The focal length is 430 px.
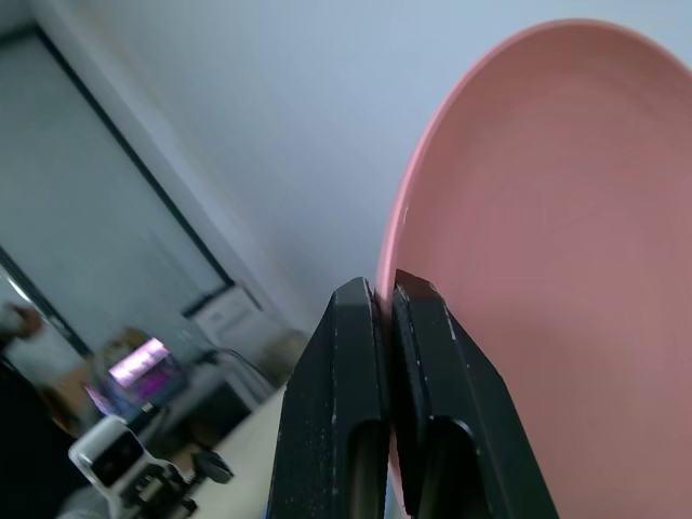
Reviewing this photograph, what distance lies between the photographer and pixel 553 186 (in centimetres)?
13.8

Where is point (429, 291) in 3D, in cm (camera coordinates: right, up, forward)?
(1.7, -0.6, 8.0)

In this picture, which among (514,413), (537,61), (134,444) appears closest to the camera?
(514,413)

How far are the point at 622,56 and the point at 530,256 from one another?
0.073 meters

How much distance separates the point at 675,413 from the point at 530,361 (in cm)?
6.4

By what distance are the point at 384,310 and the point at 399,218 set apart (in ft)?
0.065

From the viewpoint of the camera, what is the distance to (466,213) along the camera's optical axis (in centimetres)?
12.0

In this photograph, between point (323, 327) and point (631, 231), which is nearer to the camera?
point (323, 327)

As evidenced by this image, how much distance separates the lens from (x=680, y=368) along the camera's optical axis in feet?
0.483

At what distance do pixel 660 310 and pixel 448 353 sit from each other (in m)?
0.129

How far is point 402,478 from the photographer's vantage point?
0.228 ft

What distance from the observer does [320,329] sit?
0.075 m

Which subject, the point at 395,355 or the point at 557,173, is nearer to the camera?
the point at 395,355

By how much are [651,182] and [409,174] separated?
119 mm

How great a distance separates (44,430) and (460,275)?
1078 millimetres

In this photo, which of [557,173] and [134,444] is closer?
[557,173]

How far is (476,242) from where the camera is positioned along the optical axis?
0.122 meters

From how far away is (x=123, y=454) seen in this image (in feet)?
1.199

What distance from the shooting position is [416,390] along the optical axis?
0.209 ft

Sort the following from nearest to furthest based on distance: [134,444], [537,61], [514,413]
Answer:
[514,413] → [537,61] → [134,444]

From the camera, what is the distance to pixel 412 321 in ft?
0.239

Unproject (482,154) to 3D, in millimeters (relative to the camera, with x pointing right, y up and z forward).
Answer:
(41, 30, 122)

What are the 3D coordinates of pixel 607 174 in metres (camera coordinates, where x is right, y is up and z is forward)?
(0.094, 0.030, 0.149)
